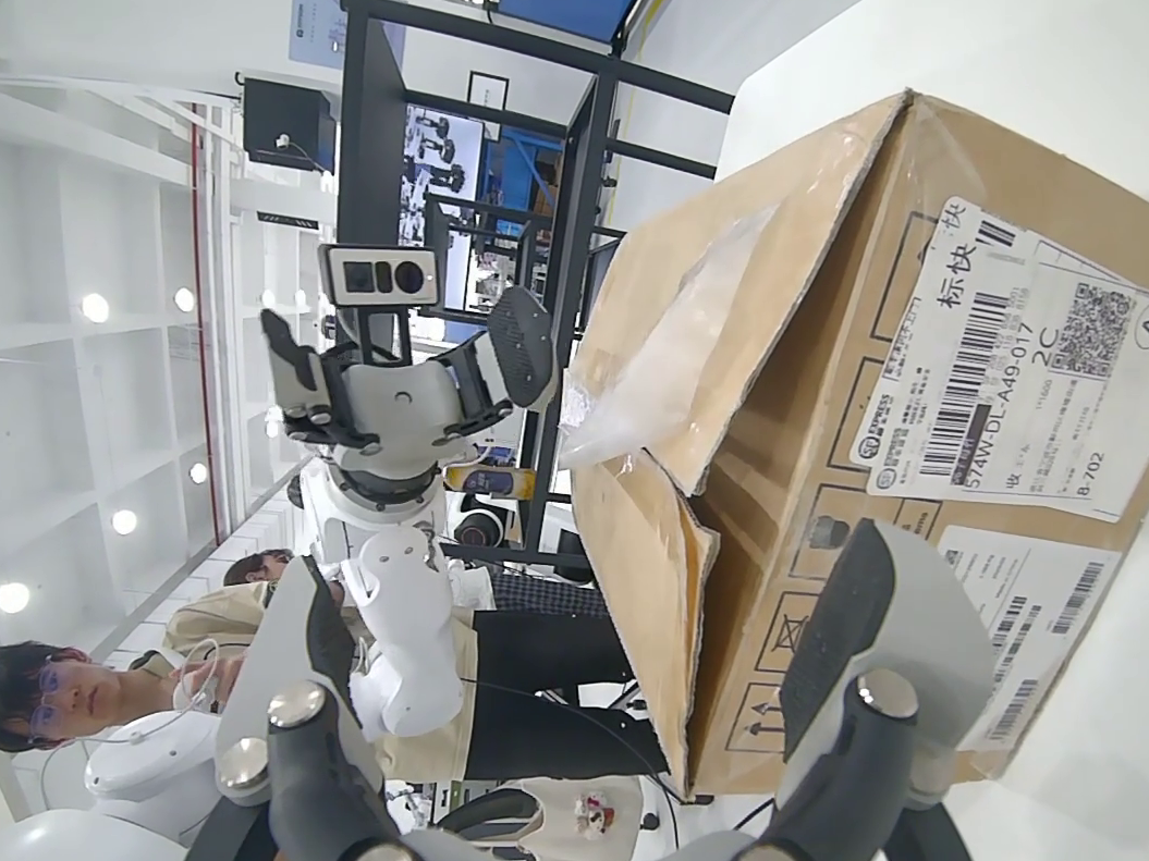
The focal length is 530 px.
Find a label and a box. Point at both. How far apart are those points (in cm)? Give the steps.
Label: at (1031, 378), depth ≈ 16.1 cm
Box: at (919, 322), depth ≈ 14.8 cm
Offset in the image plane ≈ 4.8 cm
Depth offset = 16.1 - 14.8 = 1.3 cm
Total distance = sqrt(offset in the image plane^2 + depth offset^2) = sqrt(4.8^2 + 1.3^2) = 5.0 cm
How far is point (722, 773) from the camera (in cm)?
20.5
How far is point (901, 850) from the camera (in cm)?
7.5
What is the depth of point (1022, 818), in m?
0.228
